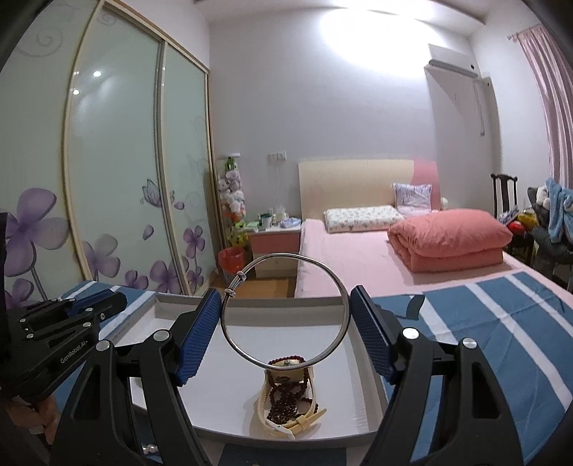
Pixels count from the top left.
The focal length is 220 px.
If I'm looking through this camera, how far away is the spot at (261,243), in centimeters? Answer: Roughly 195.8 cm.
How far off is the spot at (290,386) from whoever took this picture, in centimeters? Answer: Estimated at 17.5 cm.
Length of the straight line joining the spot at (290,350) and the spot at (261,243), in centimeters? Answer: I'd say 172.9 cm.
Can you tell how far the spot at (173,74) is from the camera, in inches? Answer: I'd say 51.9 in.
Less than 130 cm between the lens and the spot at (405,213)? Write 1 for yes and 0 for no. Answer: 0
